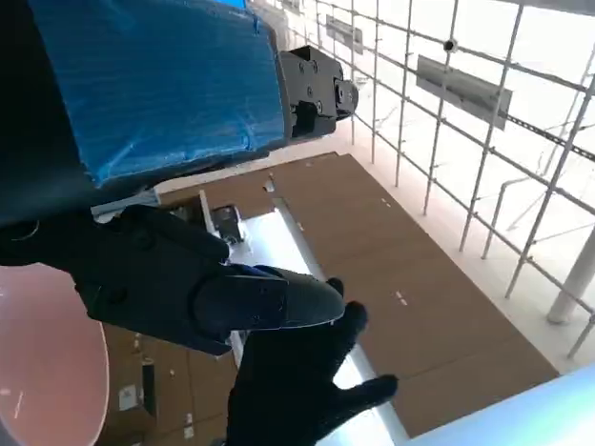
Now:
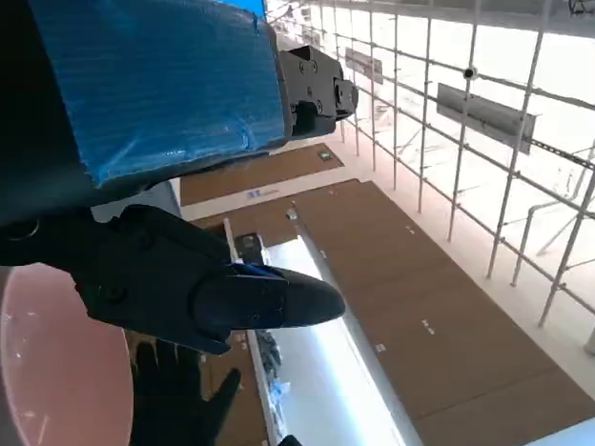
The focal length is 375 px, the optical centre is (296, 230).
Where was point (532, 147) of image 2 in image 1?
[507, 122]
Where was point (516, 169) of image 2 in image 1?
[491, 144]
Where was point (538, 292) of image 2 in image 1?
[506, 264]
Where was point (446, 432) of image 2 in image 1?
[416, 397]
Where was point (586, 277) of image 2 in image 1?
[552, 250]
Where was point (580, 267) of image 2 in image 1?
[546, 241]
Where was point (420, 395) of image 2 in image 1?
[392, 363]
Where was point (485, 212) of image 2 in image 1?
[460, 186]
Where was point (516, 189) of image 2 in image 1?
[490, 164]
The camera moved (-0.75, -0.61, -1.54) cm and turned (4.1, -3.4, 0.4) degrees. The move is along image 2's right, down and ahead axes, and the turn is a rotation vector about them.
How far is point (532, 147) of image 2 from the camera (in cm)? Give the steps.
Match in image 1: (507, 122)
Lens distortion: small
Without the rotation = (507, 122) rotated by (-4.1, 3.4, -0.4) degrees = (532, 146)
Parallax in y = 146 − 147 = -1 px, too small to triangulate
Depth ≈ 305.3 cm
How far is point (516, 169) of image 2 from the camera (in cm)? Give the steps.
Match in image 1: (491, 144)
Lens distortion: small
Without the rotation = (491, 144) rotated by (-4.1, 3.4, -0.4) degrees = (517, 168)
Parallax in x = 517 − 516 = 1 px, too small to triangulate
Depth ≈ 320.9 cm
